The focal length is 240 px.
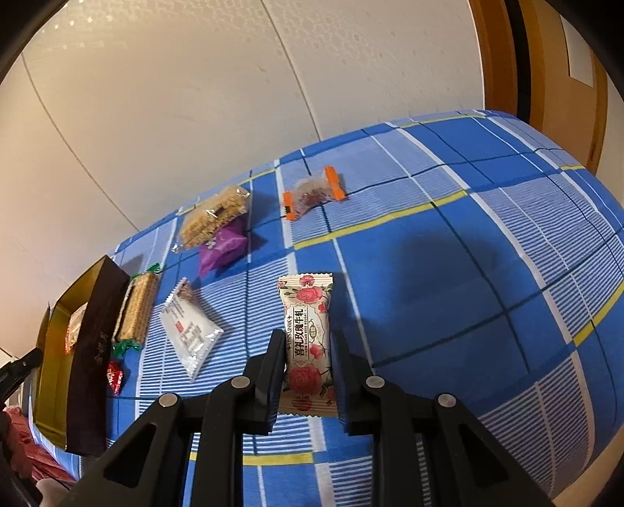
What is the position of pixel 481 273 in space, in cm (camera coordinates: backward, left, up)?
(-13.0, -11.8, -0.1)

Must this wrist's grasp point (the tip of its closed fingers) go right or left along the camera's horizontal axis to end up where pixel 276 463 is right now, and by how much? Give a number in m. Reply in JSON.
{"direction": "left", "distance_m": 0.018}

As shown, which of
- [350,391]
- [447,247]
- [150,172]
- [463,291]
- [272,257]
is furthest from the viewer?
[150,172]

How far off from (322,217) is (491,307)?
157mm

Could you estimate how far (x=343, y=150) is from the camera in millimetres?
272

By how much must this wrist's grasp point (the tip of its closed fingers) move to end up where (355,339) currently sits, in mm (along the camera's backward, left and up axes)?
(-10, -28, -5)

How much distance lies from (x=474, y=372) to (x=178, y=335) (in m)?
0.21

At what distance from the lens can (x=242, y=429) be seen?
63 mm

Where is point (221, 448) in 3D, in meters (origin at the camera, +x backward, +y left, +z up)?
(-0.047, 0.022, -0.046)

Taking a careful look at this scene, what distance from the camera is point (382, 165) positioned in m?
0.23

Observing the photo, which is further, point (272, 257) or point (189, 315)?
point (272, 257)

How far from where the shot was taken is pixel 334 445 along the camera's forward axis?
105mm

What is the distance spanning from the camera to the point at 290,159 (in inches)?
11.81

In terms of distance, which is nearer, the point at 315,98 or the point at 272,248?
the point at 272,248

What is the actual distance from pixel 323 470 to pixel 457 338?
106 millimetres

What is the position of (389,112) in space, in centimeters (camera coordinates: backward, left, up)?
(-31.3, -13.6, 26.2)

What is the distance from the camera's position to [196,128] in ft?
0.95

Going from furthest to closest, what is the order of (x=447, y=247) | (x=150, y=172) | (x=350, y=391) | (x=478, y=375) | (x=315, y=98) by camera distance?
(x=150, y=172) > (x=315, y=98) > (x=447, y=247) > (x=478, y=375) > (x=350, y=391)

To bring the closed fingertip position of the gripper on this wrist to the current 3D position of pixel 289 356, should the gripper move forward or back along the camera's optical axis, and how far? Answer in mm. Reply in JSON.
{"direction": "back", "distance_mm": 21}

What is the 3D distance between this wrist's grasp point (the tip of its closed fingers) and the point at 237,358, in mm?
63

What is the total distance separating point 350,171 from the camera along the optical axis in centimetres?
24.1

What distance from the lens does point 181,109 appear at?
10.11 inches

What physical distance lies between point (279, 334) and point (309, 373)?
2.3 centimetres

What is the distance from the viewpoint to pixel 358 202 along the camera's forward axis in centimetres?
20.8

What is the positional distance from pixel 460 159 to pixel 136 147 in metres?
0.46

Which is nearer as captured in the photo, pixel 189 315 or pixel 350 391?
pixel 350 391

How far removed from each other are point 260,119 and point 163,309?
0.29 metres
